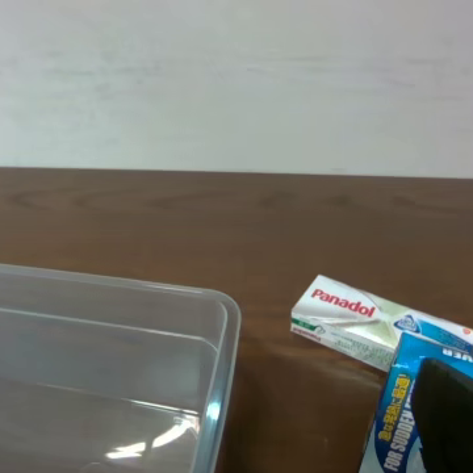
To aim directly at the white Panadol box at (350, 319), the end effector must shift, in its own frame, down.
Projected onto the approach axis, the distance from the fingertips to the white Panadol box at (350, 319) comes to 7 inches.
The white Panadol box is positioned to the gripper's right.
